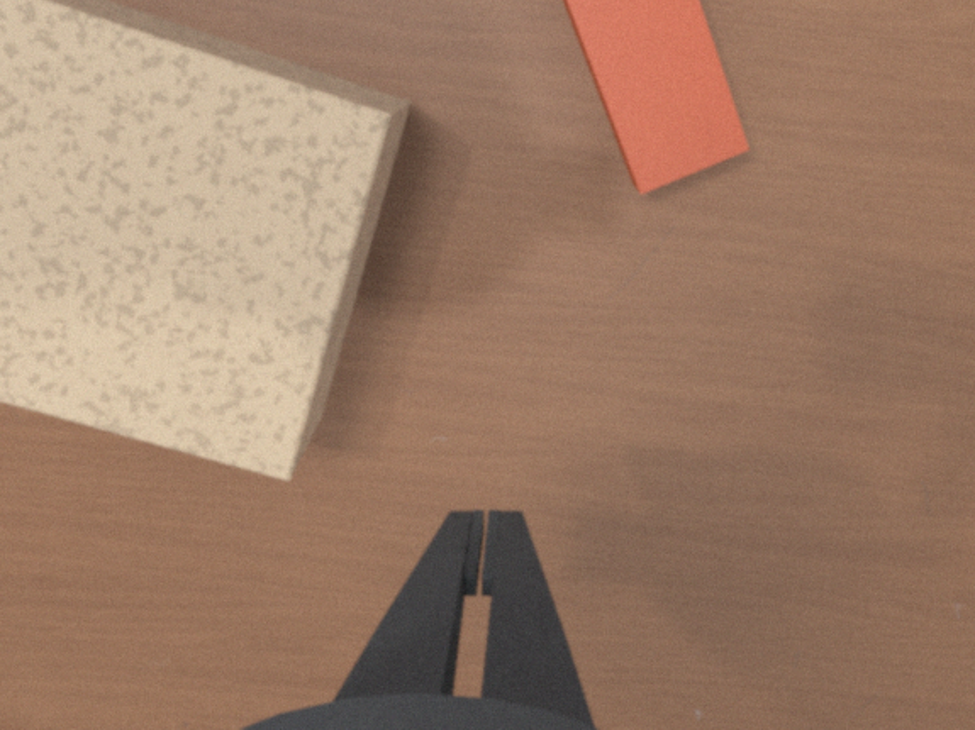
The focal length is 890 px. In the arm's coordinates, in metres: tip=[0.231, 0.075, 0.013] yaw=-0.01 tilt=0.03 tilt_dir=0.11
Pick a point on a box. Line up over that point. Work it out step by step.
Box: at (178, 226)
Where the gripper would land: (496, 336)
Error right in the image: about -0.070 m
Error up in the image: about 0.041 m
Image right, in the arm's axes = (cos(yaw), sin(yaw)) = (cos(-0.01), sin(-0.01)) = (1.000, -0.010)
Image up, in the arm's axes = (-sin(yaw), cos(yaw)) = (0.010, 1.000)
Move = error right * image right + error up * image up = -0.070 * (1.000, -0.010) + 0.041 * (0.010, 1.000) = (-0.070, 0.042) m
New position = tip + move = (0.231, 0.075) + (-0.070, 0.042) = (0.161, 0.117) m
Distance to move = sqrt((-0.070)^2 + 0.042^2) = 0.082 m
Lined up before moving (within 0.02 m)? 0.082 >= 0.02, so no
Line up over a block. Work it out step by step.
Block: at (648, 49)
Where the gripper would land: (496, 336)
Error right in the image: about 0.039 m
Error up in the image: about 0.079 m
Image right, in the arm's axes = (cos(yaw), sin(yaw)) = (cos(-0.01), sin(-0.01)) = (1.000, -0.010)
Image up, in the arm's axes = (-sin(yaw), cos(yaw)) = (0.010, 1.000)
Move = error right * image right + error up * image up = 0.039 * (1.000, -0.010) + 0.079 * (0.010, 1.000) = (0.040, 0.079) m
New position = tip + move = (0.231, 0.075) + (0.040, 0.079) = (0.271, 0.154) m
Distance to move = sqrt(0.040^2 + 0.079^2) = 0.089 m
Lined up before moving (within 0.02 m)? 0.089 >= 0.02, so no
